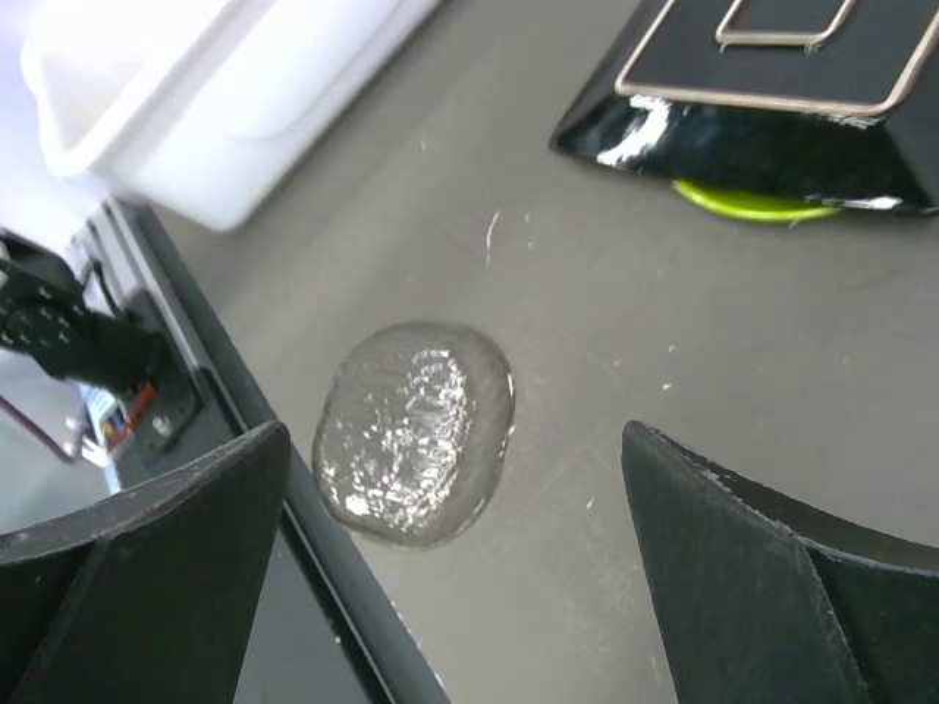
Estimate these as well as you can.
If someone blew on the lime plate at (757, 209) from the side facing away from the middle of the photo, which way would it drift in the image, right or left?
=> Left
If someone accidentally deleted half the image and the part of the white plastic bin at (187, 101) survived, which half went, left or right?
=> Right
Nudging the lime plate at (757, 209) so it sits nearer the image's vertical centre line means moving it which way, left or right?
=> Left
